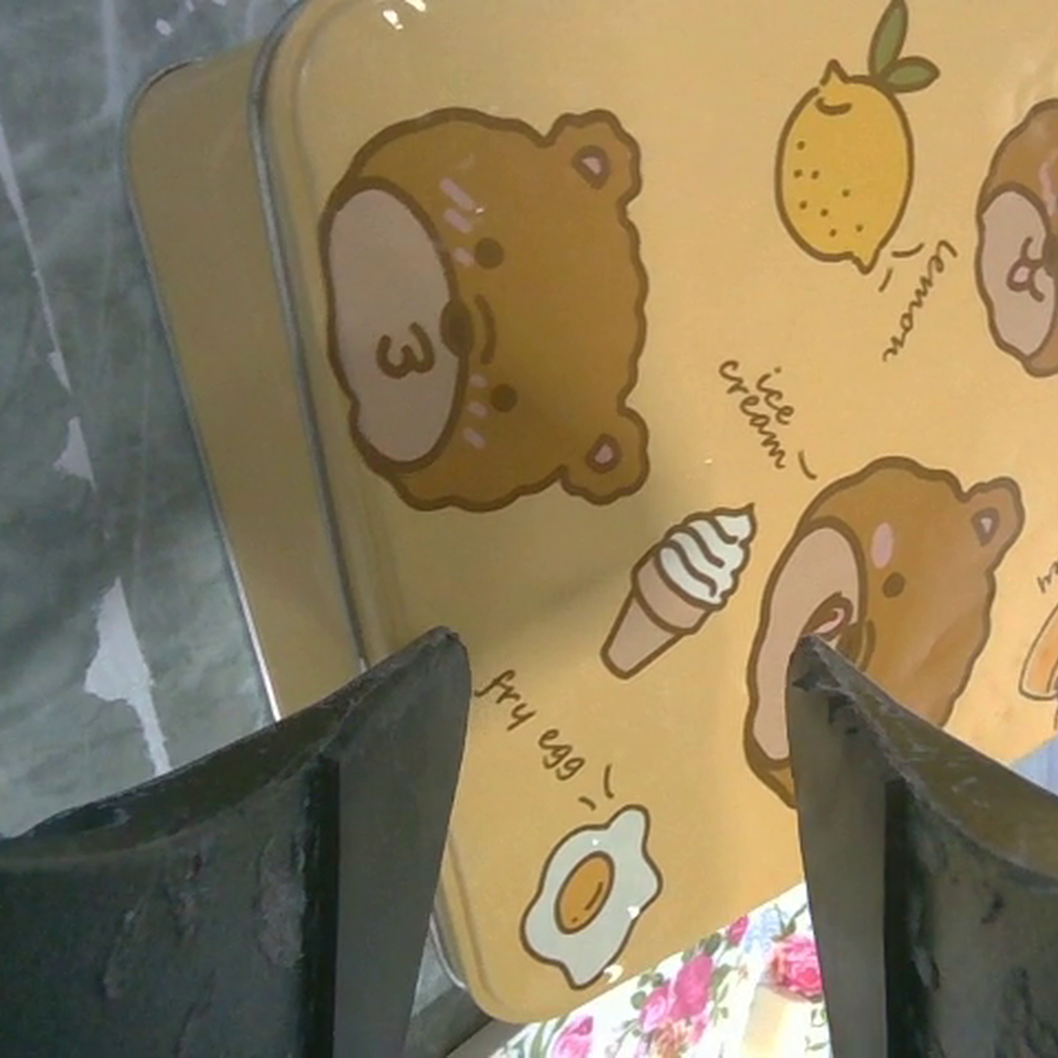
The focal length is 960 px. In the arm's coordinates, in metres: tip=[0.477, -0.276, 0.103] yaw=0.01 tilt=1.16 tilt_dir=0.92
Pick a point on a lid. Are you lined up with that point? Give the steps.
Lid: pixel (724, 252)
Spot straight below the gripper: (560, 637)
Offset right in the image: about 0.017 m
Offset up in the image: about 0.062 m
Image right, in the arm's axes = (cos(yaw), sin(yaw)) = (cos(0.01), sin(0.01)) = (1.000, 0.010)
Image up, in the arm's axes = (-sin(yaw), cos(yaw)) = (-0.010, 1.000)
Move = offset right * image right + offset up * image up = 0.017 * (1.000, 0.010) + 0.062 * (-0.010, 1.000) = (0.016, 0.062) m
New position = tip + move = (0.477, -0.276) + (0.016, 0.062) = (0.493, -0.214) m
Distance to move = sqrt(0.016^2 + 0.062^2) = 0.064 m
Lined up (within 0.02 m)? 0.064 >= 0.02, so no
